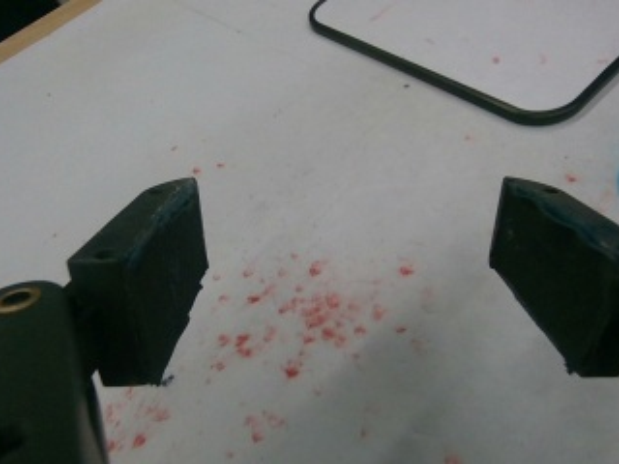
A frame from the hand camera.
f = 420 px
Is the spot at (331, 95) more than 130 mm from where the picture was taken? Yes.
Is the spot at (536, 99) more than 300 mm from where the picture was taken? No.
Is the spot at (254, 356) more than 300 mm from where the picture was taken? No.
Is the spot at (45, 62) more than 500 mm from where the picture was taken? No.
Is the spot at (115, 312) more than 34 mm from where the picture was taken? Yes.
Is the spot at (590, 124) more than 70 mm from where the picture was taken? Yes.
